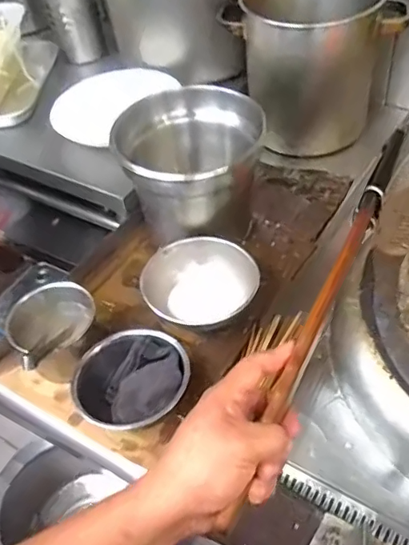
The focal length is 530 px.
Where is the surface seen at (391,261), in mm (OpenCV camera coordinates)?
(245, -14, 687)

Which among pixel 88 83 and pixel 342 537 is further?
pixel 88 83

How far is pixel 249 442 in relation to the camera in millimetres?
345

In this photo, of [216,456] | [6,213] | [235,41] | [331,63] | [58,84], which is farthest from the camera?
[6,213]

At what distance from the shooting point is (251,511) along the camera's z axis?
60.7 cm

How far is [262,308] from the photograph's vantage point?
2.606ft

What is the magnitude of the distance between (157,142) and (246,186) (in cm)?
16.9

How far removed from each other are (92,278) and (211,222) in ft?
0.73

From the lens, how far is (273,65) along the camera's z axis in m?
0.98

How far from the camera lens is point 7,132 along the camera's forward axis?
118.6 centimetres

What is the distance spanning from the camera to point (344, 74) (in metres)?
0.98

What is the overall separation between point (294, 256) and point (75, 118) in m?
0.56

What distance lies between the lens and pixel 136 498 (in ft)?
1.12

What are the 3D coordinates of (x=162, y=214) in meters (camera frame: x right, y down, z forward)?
(-0.067, -0.091, 0.863)

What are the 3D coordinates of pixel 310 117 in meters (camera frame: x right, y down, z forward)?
(0.201, -0.292, 1.022)

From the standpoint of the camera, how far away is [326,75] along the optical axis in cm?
97.9

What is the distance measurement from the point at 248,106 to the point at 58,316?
424 millimetres

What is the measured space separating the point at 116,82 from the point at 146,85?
0.241ft

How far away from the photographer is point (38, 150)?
1227mm

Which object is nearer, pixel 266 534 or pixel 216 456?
pixel 216 456

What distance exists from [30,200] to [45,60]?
1.578ft

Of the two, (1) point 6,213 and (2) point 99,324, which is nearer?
(2) point 99,324

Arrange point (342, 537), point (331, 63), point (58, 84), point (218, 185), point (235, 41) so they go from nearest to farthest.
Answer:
point (342, 537) → point (218, 185) → point (331, 63) → point (235, 41) → point (58, 84)
